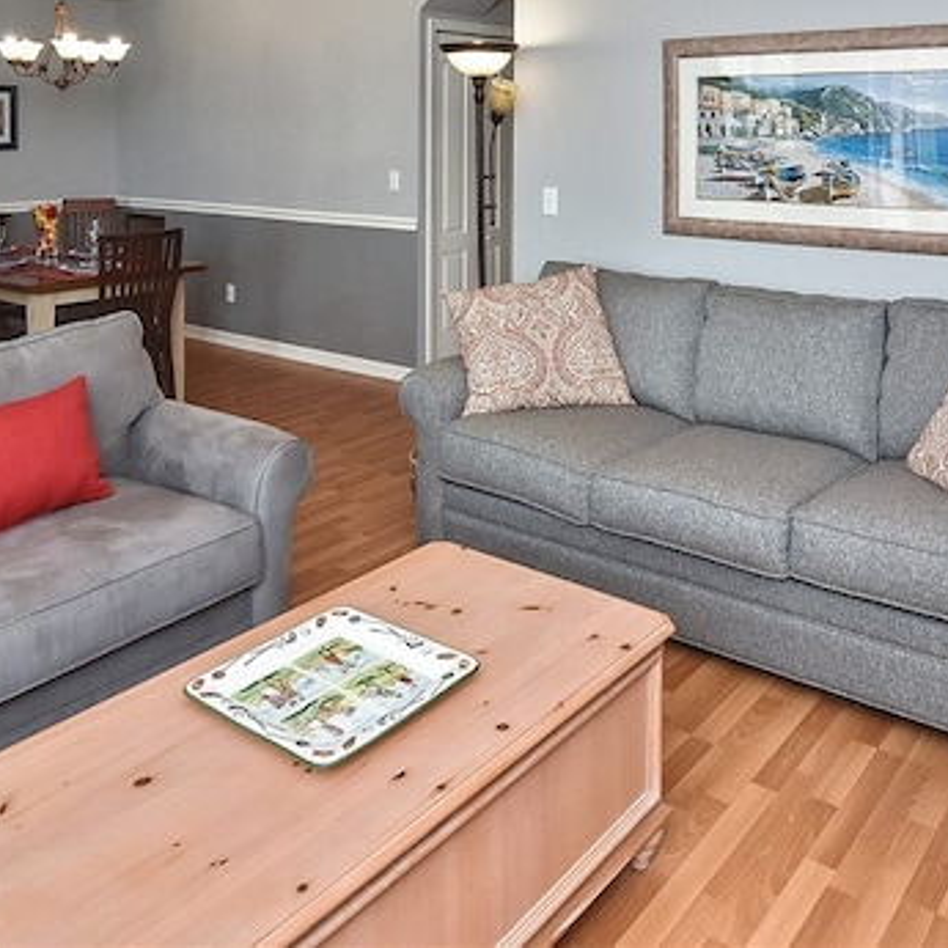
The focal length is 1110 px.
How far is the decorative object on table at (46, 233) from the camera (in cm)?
597.3
